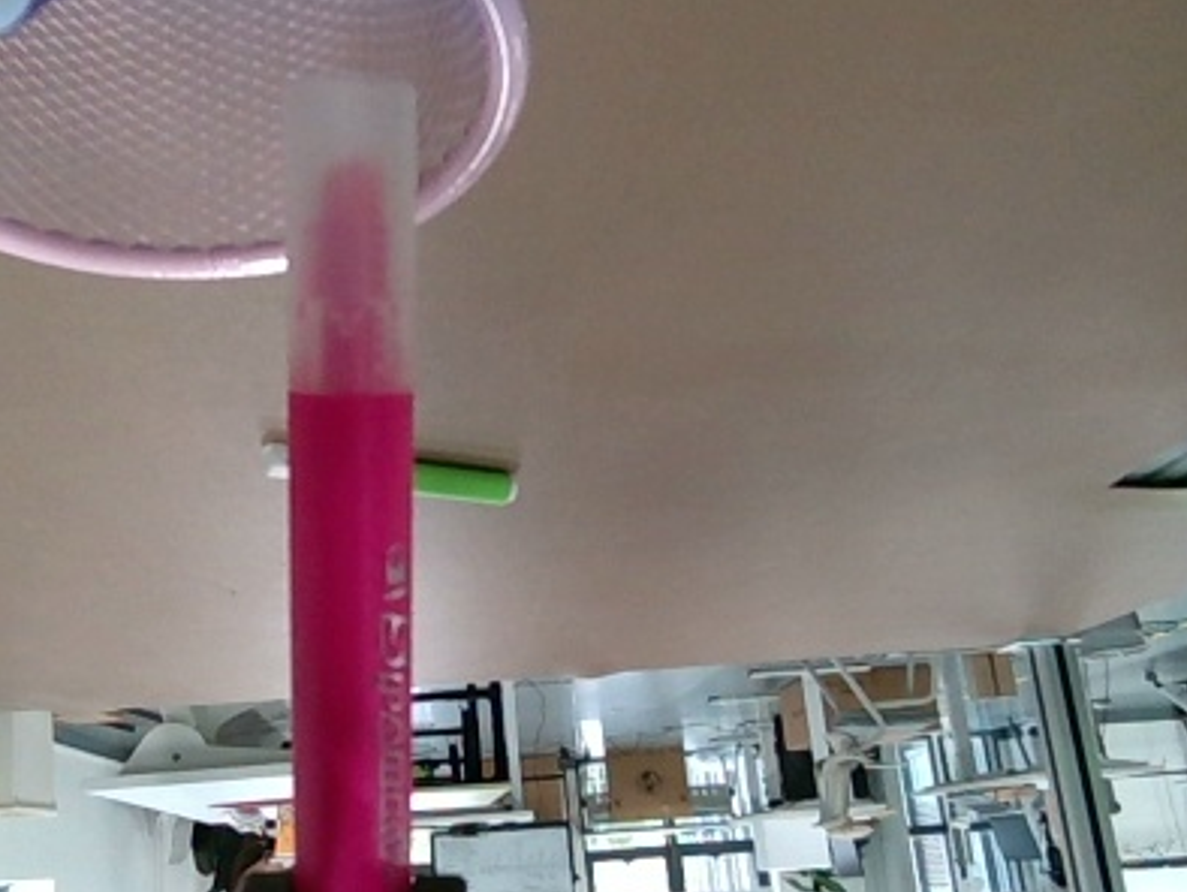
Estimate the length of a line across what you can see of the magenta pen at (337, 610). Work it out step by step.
Physical size: about 1.4 cm
Edges: (293, 610), (411, 610)
Size in the image = 411 - 293 = 118 px
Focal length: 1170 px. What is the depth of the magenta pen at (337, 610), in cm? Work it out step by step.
Depth = focal length * physical size / size in the image = 1170 * 1.4 / 118 = 13.9 cm
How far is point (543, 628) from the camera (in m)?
0.975
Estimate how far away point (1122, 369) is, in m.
0.500
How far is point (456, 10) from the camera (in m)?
0.142
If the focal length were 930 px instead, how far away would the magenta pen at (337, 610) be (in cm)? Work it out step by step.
Depth = focal length * physical size / size in the image = 930 * 1.4 / 118 = 11.0 cm
